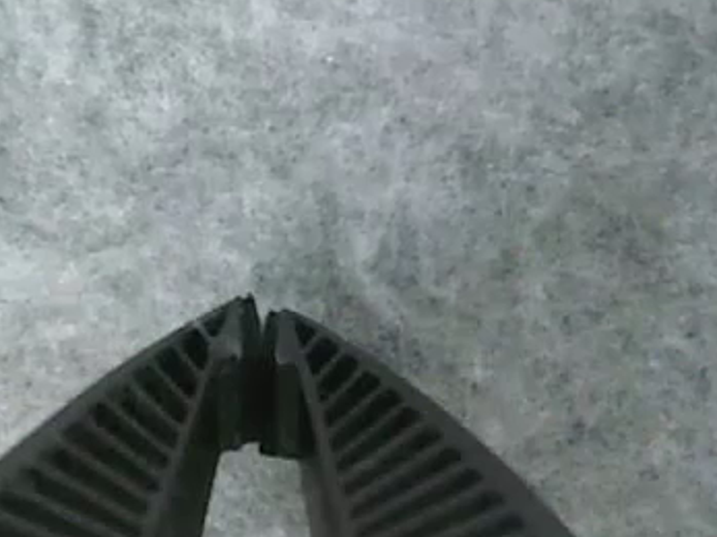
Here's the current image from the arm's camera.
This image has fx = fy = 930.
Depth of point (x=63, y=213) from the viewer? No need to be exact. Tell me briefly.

Roughly 138 mm.

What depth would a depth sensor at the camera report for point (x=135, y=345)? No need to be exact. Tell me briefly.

Around 138 mm.

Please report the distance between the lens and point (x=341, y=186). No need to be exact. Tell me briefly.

About 138 mm from the camera.

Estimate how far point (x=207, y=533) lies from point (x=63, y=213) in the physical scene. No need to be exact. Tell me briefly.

Roughly 51 mm.

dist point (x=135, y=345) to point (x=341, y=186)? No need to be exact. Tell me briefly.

Somewhere around 38 mm.

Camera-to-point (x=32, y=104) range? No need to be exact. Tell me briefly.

Close to 138 mm.

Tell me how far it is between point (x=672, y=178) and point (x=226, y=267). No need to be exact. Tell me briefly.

Best guess: 67 mm.

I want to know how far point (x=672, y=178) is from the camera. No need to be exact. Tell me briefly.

About 139 mm from the camera.

